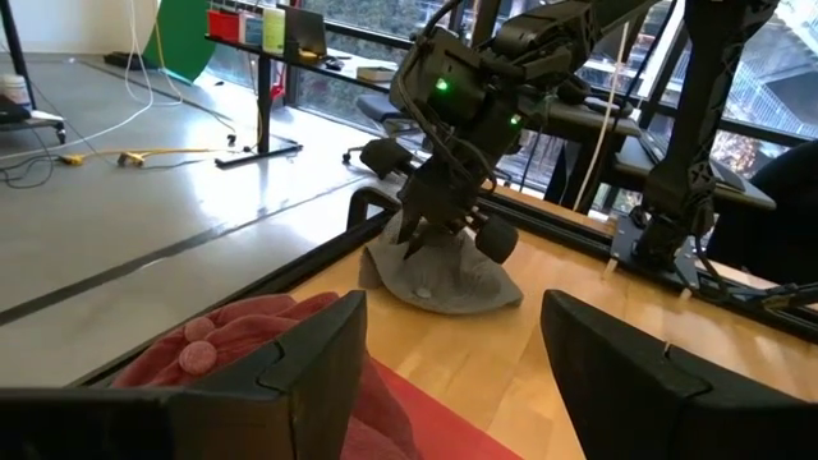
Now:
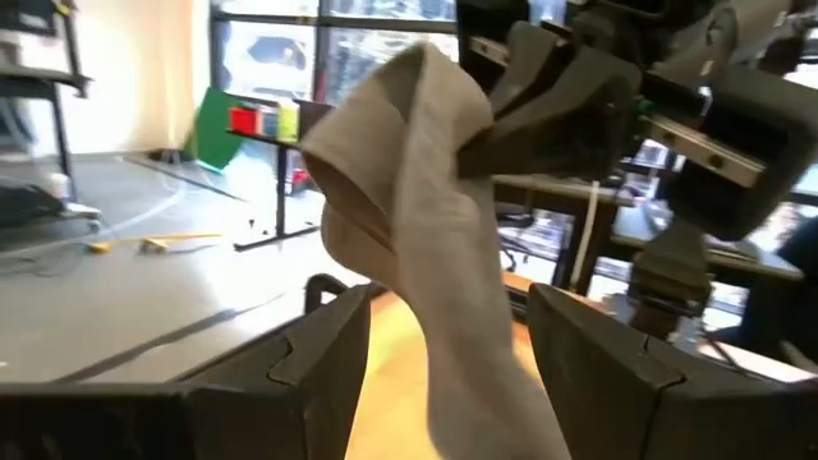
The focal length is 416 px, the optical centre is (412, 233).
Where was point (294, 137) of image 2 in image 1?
[280, 48]
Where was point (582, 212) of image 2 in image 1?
[590, 140]
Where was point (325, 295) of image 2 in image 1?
[370, 207]
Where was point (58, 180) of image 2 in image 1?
[14, 83]
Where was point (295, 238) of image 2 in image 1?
[280, 157]
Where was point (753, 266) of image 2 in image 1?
[736, 196]
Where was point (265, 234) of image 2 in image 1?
[246, 151]
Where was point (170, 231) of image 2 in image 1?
[147, 145]
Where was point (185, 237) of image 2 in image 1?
[164, 151]
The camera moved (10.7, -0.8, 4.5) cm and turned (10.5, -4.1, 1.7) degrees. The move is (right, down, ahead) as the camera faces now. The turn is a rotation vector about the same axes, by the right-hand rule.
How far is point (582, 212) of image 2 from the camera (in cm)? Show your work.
Match in image 1: (590, 140)
Lens distortion: small
With the camera's turn undone = (590, 140) rotated by (-10.5, 4.1, -1.7) degrees = (620, 210)
Parallax in x = 620 − 582 = 38 px
Pixels from centre = 620 − 412 = 208 px
Depth = (focal length × move right − pixels from centre × move ahead) ÷ parallax = (416 × 10.7 − 208 × 4.5) ÷ 38 = (4451.2 − 936) ÷ 38 = 3515.2 ÷ 38 = 92.5 cm
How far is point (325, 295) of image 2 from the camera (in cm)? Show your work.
Match in image 1: (370, 207)
Lens distortion: small
With the camera's turn undone = (370, 207) rotated by (-10.5, 4.1, -1.7) degrees = (400, 284)
Parallax in x = 400 − 325 = 75 px
Pixels from centre = 400 − 412 = -12 px
Depth = (focal length × move right − pixels from centre × move ahead) ÷ parallax = (416 × 10.7 − (-12) × 4.5) ÷ 75 = (4451.2 − (-54)) ÷ 75 = 4505.2 ÷ 75 = 60.1 cm
